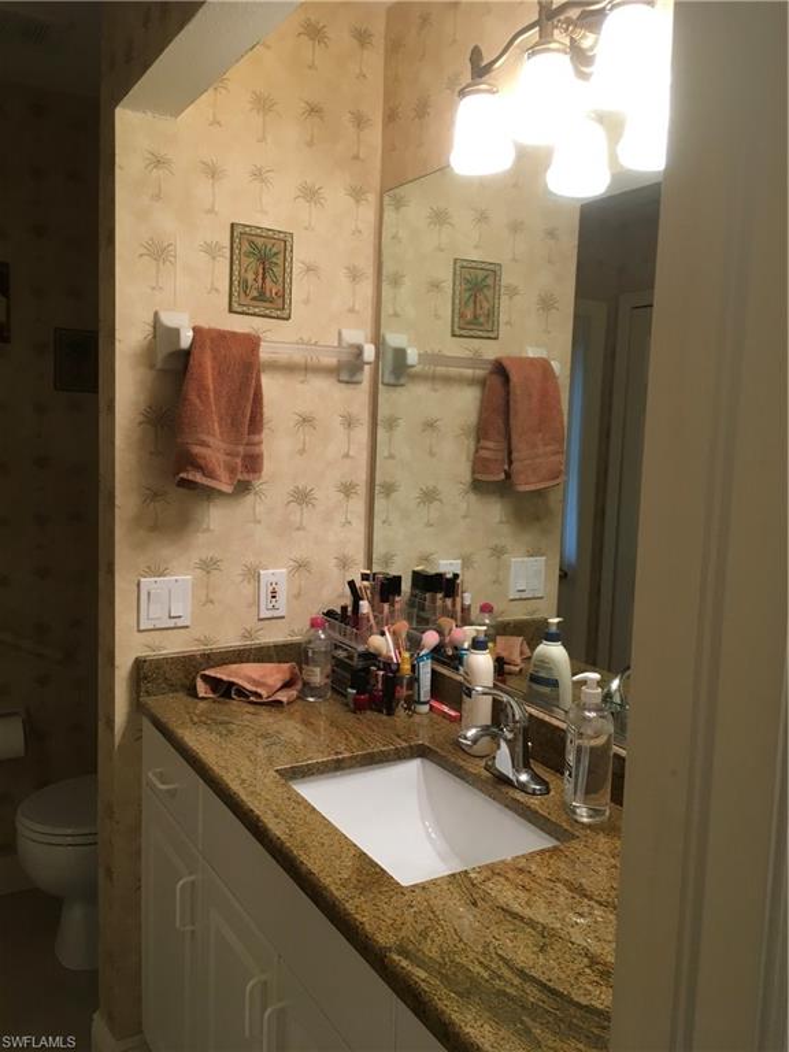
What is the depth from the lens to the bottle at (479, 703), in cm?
167.4
